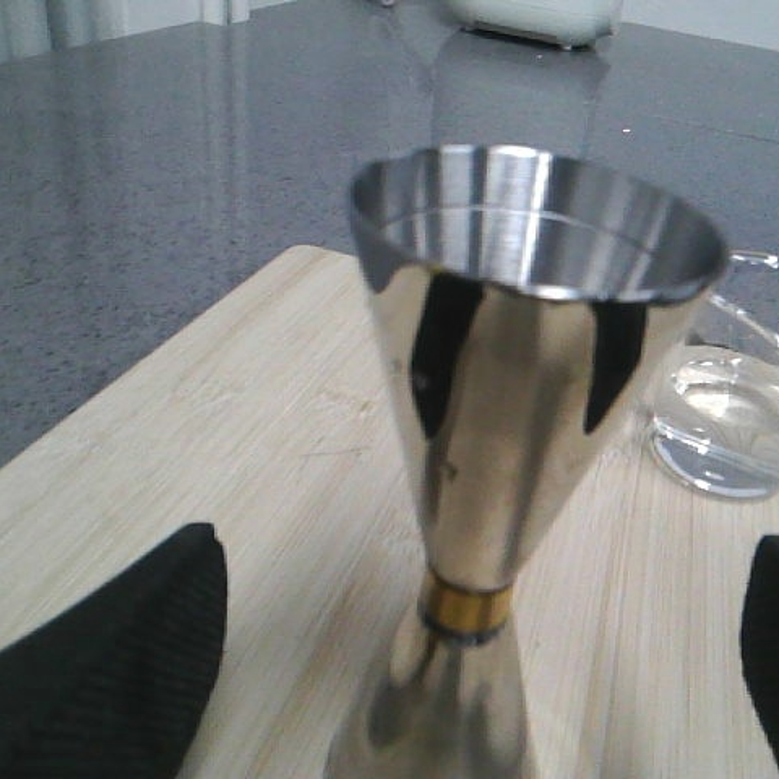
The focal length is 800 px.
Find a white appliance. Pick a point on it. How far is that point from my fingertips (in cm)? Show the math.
Where the fingertips would meet: at (490, 585), depth ≈ 11.6 cm
White appliance: at (565, 23), depth ≈ 92.2 cm
Forward = object depth − fingertip depth = 92.2 − 11.6 = 80.6 cm
Right of the fingertips ≈ 8.4 cm
Down from the fingertips ≈ -41.6 cm
Straight-line distance = √(forward² + right² + down²) = √(80.6² + 8.4² + (-41.6)²) = 91.1 cm
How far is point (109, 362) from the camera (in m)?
0.281
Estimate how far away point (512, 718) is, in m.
0.153
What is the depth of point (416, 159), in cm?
10.6
